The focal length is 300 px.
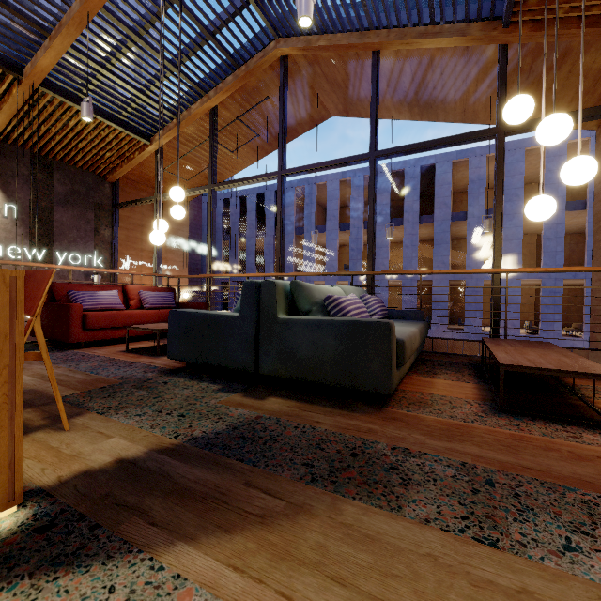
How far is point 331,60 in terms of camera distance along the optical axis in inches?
261

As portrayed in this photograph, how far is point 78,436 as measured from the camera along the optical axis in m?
1.53

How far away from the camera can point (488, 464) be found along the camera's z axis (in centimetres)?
135

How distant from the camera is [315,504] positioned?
1.06 metres

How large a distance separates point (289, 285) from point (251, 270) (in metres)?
25.7

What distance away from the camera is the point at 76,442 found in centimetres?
146

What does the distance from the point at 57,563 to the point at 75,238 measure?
9.72 meters

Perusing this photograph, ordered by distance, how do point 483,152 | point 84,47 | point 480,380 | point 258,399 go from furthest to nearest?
point 483,152
point 84,47
point 480,380
point 258,399

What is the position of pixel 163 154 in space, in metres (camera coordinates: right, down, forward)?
(-4.07, -4.35, 8.96)

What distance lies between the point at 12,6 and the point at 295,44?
4.69 m

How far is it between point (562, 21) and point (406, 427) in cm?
602

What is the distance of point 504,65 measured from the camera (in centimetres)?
463

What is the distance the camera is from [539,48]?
4875 millimetres

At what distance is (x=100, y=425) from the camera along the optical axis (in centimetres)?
166

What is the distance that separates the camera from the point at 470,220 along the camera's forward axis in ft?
64.5

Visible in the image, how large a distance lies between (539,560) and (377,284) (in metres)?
22.3

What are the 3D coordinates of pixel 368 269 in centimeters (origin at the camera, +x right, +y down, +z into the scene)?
(127, -59, 560)

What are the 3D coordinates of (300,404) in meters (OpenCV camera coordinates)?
(0.00, 0.71, 2.05)

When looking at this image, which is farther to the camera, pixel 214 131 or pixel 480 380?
pixel 214 131

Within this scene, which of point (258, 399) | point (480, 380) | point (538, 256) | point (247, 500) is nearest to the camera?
point (247, 500)

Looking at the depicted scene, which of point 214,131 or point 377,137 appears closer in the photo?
point 377,137

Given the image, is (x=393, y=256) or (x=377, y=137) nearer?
(x=377, y=137)

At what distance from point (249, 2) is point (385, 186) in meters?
18.3
